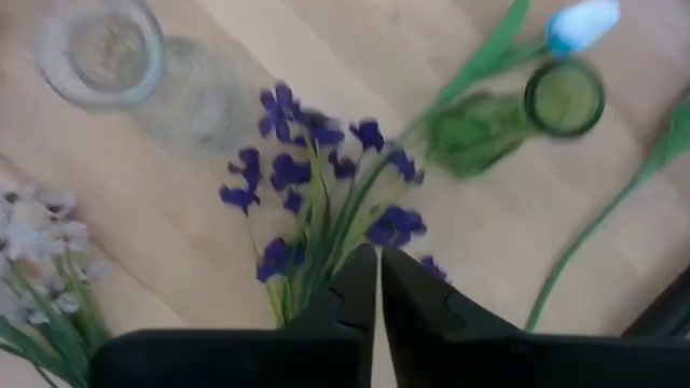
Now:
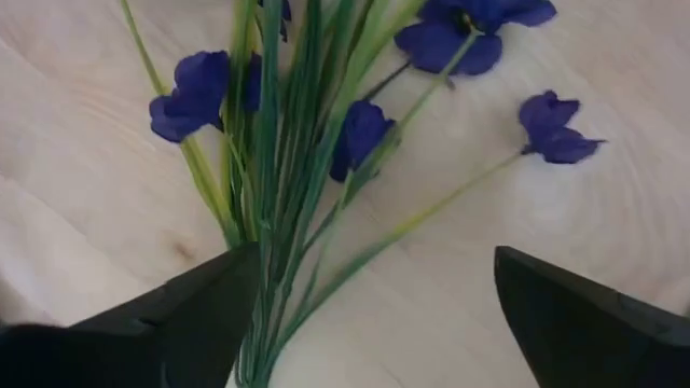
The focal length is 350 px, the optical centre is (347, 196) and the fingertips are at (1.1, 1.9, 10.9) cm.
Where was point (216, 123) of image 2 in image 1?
[281, 271]
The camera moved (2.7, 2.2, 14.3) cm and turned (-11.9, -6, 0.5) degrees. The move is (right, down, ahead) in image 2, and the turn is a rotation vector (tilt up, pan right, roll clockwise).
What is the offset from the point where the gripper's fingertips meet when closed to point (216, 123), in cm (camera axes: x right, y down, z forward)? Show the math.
In image 1: (281, 271)
Lens distortion: small
With the camera's turn undone = (281, 271) rotated by (11.9, 6, -0.5) degrees = (320, 197)
Shift in x = 320 − 216 = 104 px
Pixels from centre = 320 − 347 = -27 px
Depth = (focal length × move right − pixels from centre × move ahead) ÷ shift = (350 × 2.7 − (-27) × 14.3) ÷ 104 = (945 − (-386.1)) ÷ 104 = 1331.1 ÷ 104 = 12.8 cm
Right of the camera = (x − centre x) × depth ÷ focal length = (216 − 347) × 12.8 ÷ 350 = -4.8 cm
Down from the camera = (y − centre y) × depth ÷ focal length = (123 − 196) × 12.8 ÷ 350 = -2.7 cm
From the fingertips = (right, down, depth) − fingertips = (-4.8, -2.7, 12.8) − (1.1, 1.9, 10.9) = (-5.9, -4.6, 1.9) cm
Would closing now pinch that exact spot? no
